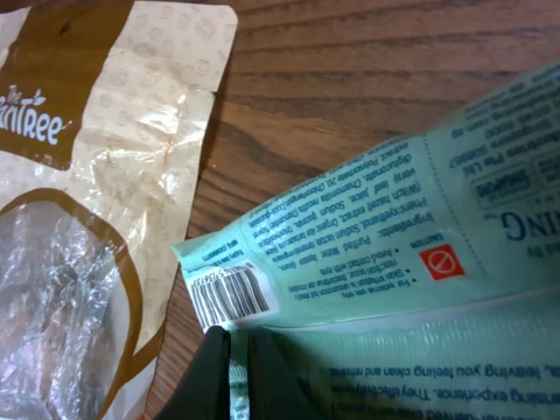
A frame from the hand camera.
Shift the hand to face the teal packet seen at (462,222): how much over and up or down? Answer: You'd go 1.5 inches right and 1.6 inches up.
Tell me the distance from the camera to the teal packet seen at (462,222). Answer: Estimated at 2.7 inches.
